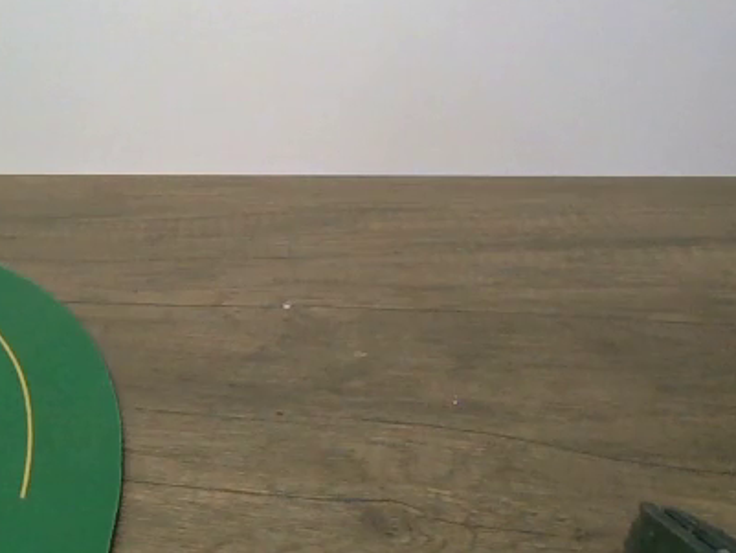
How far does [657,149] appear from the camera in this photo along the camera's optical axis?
493 mm

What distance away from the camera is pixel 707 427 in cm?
29.7

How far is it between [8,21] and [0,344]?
25.0cm

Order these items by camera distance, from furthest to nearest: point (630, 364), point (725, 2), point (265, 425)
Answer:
1. point (725, 2)
2. point (630, 364)
3. point (265, 425)

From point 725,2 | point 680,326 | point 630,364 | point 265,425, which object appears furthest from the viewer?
point 725,2

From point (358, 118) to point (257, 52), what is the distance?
80 mm

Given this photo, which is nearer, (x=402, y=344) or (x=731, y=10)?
(x=402, y=344)

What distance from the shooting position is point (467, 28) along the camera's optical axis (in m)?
0.454

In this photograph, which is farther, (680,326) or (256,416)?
(680,326)

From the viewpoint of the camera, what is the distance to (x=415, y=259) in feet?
1.329

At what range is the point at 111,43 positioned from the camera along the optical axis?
46.3 centimetres

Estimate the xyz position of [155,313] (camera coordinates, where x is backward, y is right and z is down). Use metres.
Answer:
(-0.358, -0.109, 0.019)

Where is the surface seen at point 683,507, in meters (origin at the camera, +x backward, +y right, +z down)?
(-0.261, 0.109, 0.081)

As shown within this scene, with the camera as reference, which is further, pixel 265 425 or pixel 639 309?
pixel 639 309

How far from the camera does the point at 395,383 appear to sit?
0.314 meters

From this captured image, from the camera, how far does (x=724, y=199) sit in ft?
1.550

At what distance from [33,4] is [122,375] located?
0.934 ft

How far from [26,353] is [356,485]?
174 millimetres

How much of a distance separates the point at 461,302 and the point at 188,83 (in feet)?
0.807

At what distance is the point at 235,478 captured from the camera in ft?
0.867

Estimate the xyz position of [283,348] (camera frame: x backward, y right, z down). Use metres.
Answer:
(-0.334, -0.040, 0.034)

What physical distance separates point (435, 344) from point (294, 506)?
114 millimetres

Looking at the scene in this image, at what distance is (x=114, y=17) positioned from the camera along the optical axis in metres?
0.454
